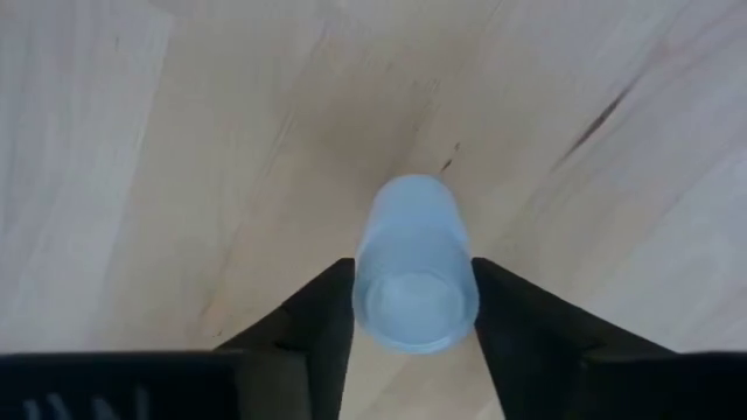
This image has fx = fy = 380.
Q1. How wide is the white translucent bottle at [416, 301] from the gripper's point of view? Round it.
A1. ~1 inch

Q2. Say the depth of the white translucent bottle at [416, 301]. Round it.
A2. ~3 inches

